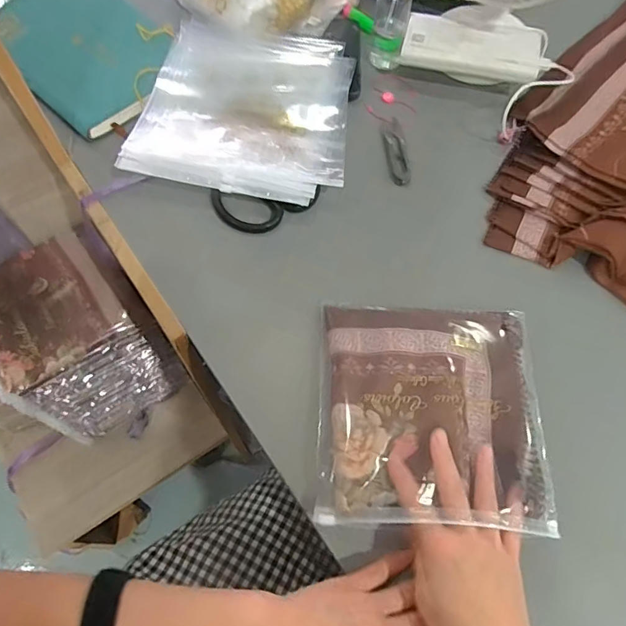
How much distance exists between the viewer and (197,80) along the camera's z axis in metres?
0.58

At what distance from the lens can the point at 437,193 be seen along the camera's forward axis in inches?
20.62

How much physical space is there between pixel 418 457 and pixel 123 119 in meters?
0.50

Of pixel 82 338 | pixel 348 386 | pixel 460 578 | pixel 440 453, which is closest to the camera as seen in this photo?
pixel 460 578

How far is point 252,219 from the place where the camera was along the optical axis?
1.674ft

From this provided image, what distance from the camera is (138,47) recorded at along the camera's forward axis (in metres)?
0.61

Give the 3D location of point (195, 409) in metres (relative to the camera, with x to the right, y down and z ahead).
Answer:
(-0.204, 0.168, 0.812)

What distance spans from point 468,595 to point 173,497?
0.88 m

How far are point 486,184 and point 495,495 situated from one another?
330mm

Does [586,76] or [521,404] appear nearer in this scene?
[521,404]

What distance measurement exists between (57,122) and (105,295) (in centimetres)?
21.7

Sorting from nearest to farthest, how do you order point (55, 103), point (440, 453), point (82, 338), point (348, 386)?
point (440, 453) → point (348, 386) → point (55, 103) → point (82, 338)

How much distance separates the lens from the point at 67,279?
0.65 meters

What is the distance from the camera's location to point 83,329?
24.24 inches

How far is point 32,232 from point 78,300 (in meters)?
0.12

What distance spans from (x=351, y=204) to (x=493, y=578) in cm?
36.6

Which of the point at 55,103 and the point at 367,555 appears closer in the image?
the point at 367,555

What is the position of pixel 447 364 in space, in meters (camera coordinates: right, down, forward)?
(0.118, 0.046, 0.414)

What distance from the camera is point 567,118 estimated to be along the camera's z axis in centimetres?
55.3

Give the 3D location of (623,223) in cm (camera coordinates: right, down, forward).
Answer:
(30.4, -8.7, 46.4)

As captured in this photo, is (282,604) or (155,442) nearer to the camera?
(282,604)

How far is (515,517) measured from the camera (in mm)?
354

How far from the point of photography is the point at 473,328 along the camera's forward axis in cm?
43.7
